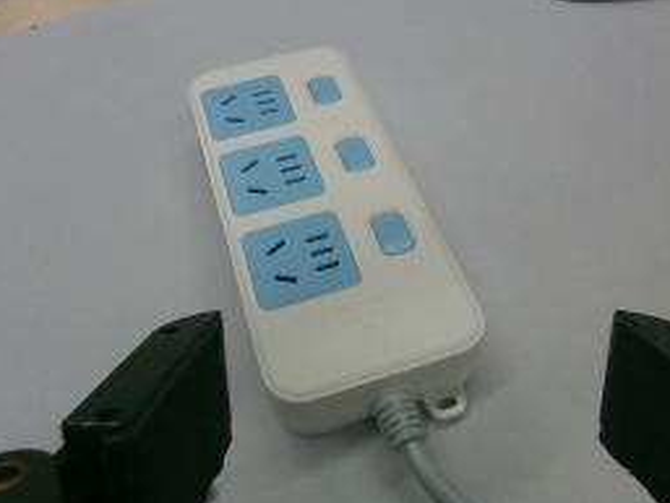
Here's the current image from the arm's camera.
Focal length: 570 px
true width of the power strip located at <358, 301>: 7.0cm
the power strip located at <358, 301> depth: 17.9cm
